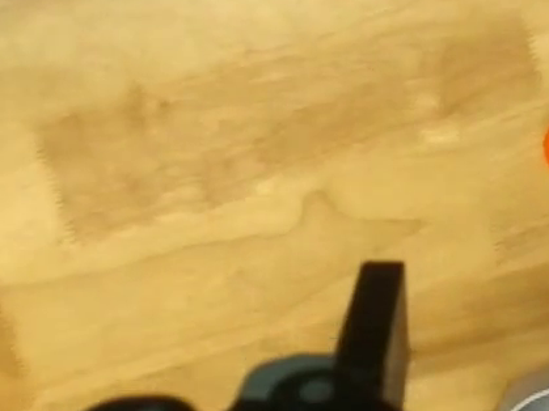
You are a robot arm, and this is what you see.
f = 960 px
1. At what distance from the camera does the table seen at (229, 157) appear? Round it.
About 0.53 m from the camera.
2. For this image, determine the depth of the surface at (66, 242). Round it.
Roughly 0.56 m from the viewpoint.
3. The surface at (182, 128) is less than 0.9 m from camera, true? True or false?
true
